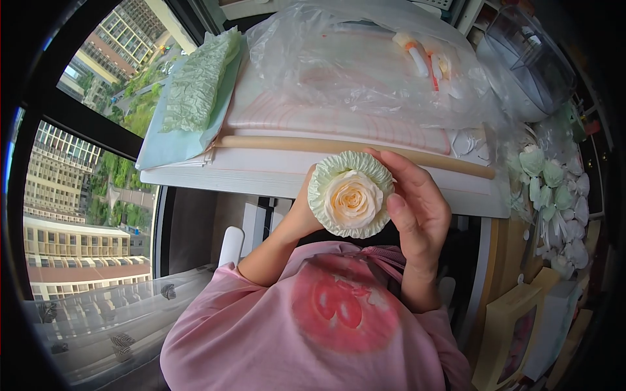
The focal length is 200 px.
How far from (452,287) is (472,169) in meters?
0.31

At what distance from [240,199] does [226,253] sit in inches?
29.33

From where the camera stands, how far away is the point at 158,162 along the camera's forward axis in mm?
324

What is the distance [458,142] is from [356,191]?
0.889 feet

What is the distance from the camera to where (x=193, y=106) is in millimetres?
299

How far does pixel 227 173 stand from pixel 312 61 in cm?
25.8

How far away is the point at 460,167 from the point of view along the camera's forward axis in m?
0.25

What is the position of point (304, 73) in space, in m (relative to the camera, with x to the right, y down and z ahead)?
(-0.017, -0.231, 0.321)

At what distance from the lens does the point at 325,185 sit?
155mm

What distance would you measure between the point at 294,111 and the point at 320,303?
11.31 inches

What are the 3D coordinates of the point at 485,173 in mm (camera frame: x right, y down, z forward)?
(293, -42, 246)

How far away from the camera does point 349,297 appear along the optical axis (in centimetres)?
24.6

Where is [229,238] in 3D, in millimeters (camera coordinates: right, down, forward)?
(-198, 95, 438)

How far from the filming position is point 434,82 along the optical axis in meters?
0.30

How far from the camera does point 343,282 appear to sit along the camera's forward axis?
273 mm

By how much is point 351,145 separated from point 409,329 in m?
0.27

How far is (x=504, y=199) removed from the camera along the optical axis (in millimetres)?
228

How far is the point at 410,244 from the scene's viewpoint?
0.509 feet
